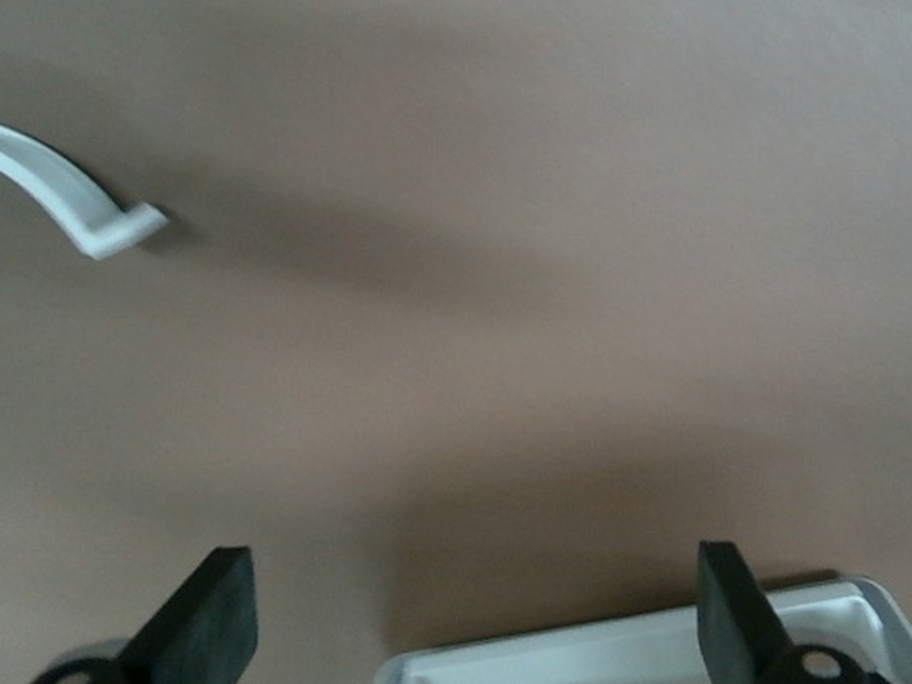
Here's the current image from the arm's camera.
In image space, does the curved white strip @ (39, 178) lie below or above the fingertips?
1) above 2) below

1)

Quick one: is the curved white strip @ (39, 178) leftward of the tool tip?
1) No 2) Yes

2)

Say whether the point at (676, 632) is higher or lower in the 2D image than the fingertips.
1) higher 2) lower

2)

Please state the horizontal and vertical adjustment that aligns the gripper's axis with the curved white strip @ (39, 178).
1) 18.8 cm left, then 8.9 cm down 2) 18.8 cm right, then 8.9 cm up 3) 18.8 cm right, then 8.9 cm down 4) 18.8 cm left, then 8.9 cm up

4)

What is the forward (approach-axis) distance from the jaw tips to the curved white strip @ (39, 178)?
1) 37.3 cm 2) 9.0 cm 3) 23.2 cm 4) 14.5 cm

4)

